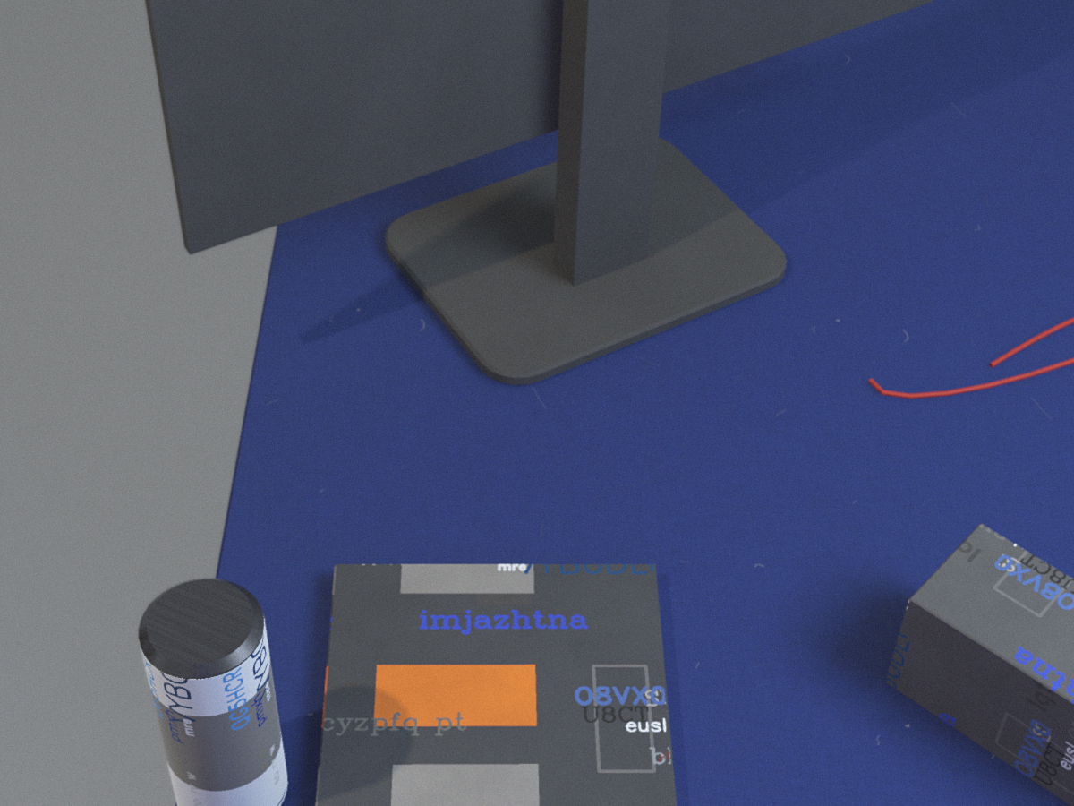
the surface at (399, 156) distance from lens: 96.0 cm
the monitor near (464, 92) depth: 95.5 cm
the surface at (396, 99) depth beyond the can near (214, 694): 20.9 cm
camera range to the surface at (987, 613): 82.2 cm
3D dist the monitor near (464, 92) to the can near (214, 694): 38.8 cm
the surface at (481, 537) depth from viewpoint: 93.8 cm
